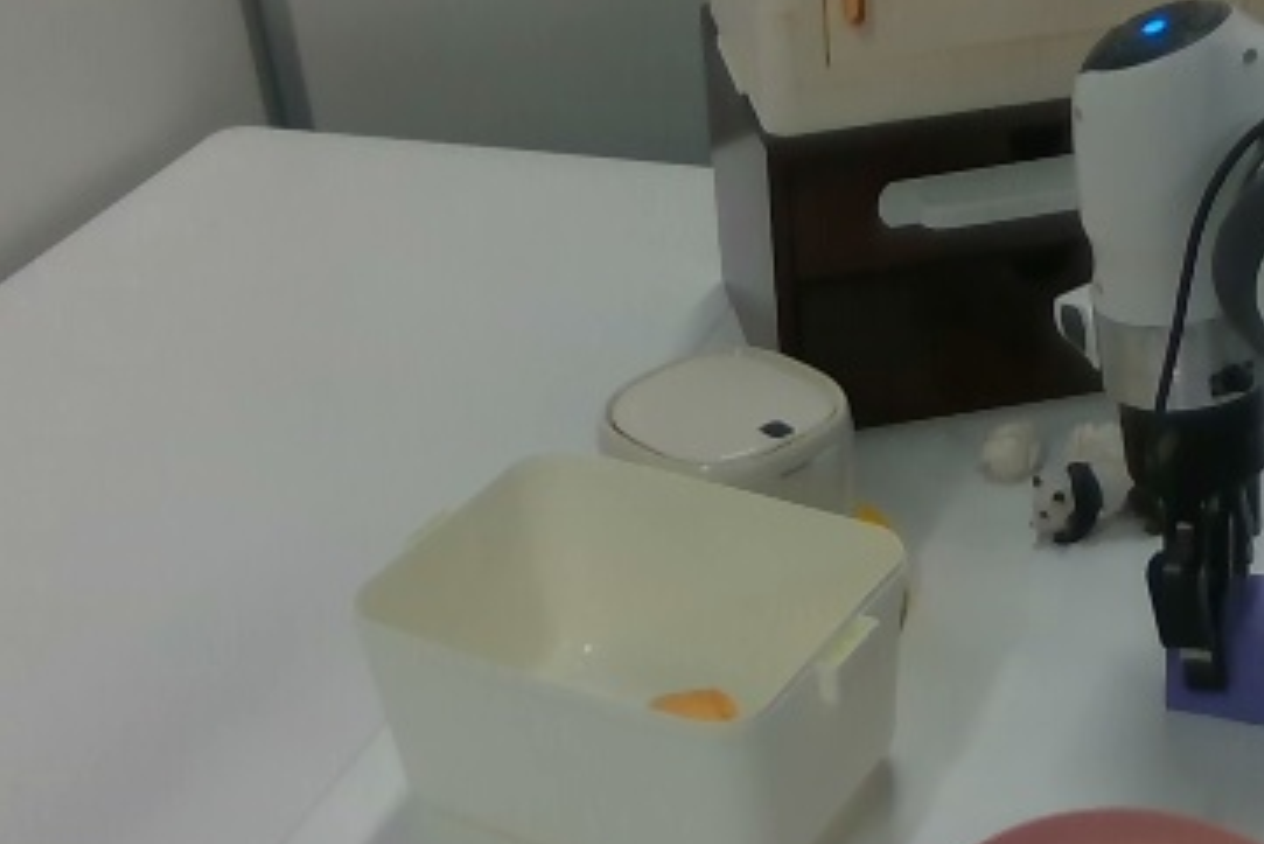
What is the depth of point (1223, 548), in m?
1.100
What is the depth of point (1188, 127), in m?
0.957
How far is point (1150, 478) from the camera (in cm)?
108.0
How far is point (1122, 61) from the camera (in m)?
0.955
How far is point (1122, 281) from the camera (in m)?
1.015
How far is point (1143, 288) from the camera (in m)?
1.009
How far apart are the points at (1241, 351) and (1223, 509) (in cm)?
10.5
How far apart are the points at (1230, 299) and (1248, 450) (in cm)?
15.1
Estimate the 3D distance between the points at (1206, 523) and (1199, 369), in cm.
9.2
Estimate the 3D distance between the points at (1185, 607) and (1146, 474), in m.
0.070
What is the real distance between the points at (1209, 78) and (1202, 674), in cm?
32.3
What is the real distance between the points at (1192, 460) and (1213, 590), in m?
0.080
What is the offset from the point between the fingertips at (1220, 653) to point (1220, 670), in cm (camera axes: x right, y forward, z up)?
-0.8, -3.7, -1.0
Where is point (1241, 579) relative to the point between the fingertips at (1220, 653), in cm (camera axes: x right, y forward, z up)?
1.2, 0.1, 4.0
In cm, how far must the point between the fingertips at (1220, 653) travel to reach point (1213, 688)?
4.2
